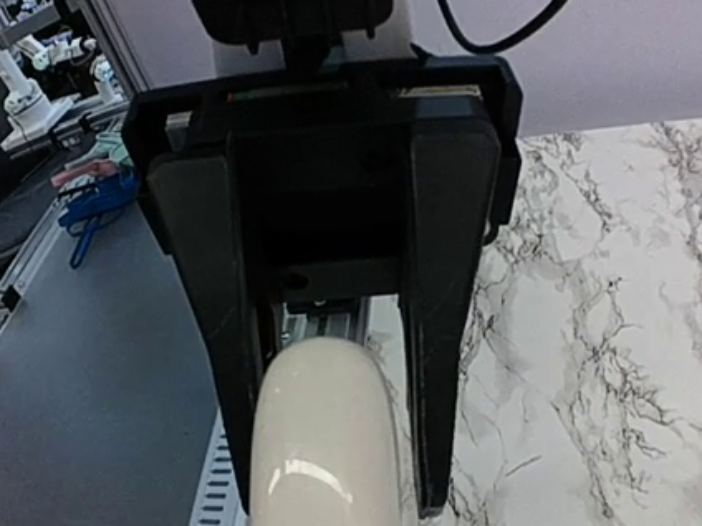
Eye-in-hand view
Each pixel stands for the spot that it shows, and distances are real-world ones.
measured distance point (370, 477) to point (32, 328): 692 mm
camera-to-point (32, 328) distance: 638 mm
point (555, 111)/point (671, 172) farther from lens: Point (555, 111)
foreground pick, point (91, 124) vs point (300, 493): Point (300, 493)
